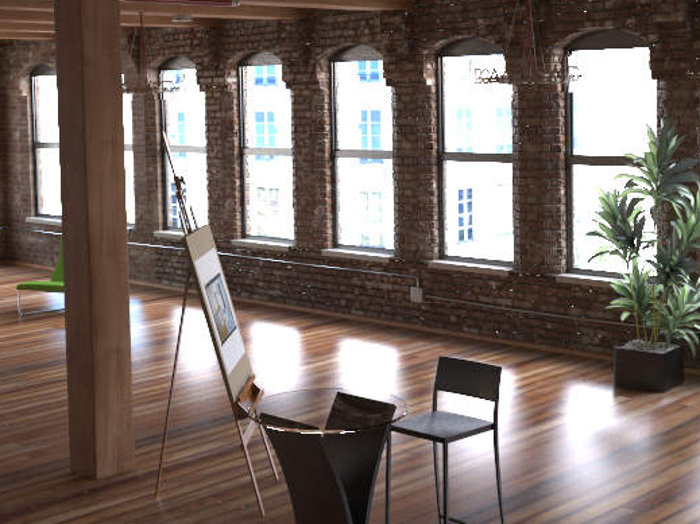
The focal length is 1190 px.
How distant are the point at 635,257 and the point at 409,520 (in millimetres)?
3884

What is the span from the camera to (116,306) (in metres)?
7.40

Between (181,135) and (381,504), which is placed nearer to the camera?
(381,504)

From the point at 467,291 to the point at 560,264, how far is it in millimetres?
1051

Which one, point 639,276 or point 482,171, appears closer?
point 639,276

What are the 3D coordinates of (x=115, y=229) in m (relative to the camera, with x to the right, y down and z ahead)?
(-1.45, -0.20, 7.34)

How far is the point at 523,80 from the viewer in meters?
7.68

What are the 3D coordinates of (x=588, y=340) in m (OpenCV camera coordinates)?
(2.07, 0.67, 10.50)

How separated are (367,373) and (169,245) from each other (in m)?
5.15

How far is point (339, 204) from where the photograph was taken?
12656 millimetres

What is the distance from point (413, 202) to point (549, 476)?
4766 mm

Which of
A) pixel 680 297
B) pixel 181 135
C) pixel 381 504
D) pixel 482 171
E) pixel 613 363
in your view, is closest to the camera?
pixel 381 504

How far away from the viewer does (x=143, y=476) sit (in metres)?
7.48

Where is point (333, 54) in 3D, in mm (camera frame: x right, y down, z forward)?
(-170, -2182, 12426)

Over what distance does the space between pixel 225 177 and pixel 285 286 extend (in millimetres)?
1518

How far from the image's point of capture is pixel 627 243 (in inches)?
363

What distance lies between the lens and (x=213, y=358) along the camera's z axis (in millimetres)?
10709

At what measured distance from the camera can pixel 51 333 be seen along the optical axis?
472 inches

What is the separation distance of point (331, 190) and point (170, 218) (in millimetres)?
2855

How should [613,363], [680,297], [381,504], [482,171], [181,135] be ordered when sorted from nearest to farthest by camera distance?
[381,504] → [680,297] → [613,363] → [482,171] → [181,135]

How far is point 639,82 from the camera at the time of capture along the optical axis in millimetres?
10056

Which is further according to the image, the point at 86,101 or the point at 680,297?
the point at 680,297

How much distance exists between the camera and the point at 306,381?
32.2 feet
